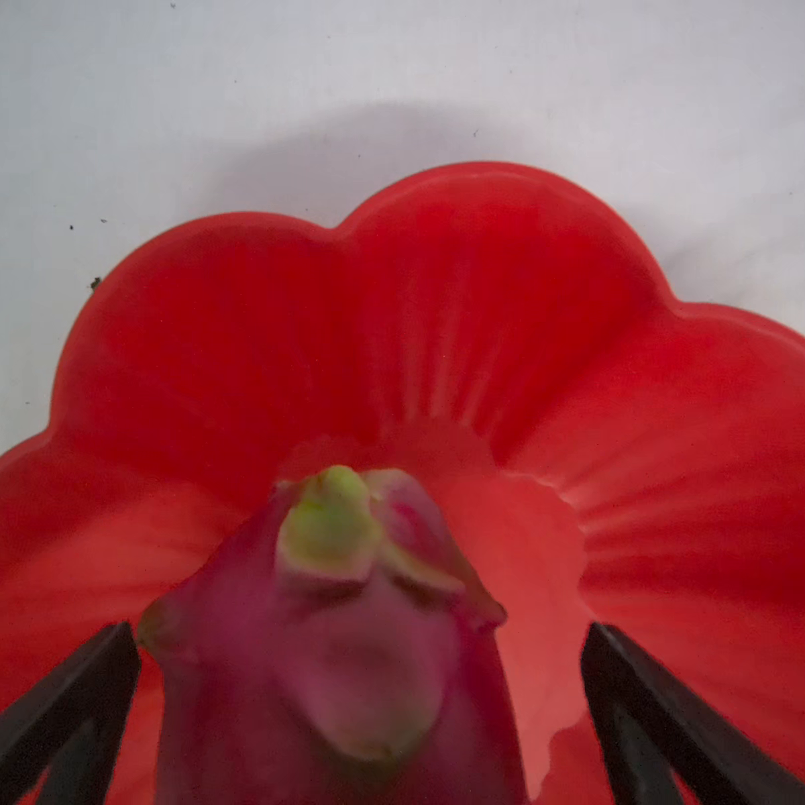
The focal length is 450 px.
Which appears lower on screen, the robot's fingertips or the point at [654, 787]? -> the point at [654, 787]
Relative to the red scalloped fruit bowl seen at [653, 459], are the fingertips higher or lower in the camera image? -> lower
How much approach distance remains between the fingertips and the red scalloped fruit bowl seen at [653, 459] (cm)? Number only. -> 5.1
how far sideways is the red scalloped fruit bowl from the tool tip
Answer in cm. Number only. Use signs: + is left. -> -8.8
